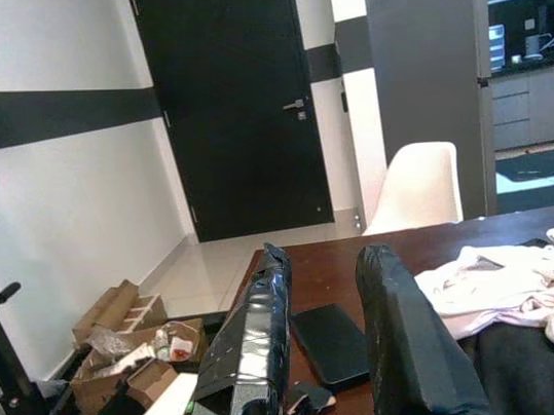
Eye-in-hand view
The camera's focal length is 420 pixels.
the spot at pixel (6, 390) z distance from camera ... 117.4 cm
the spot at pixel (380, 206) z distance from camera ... 147.7 cm
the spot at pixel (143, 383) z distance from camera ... 124.4 cm
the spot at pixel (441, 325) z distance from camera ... 7.3 cm
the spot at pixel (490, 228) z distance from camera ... 71.9 cm
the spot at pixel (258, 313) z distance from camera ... 7.7 cm
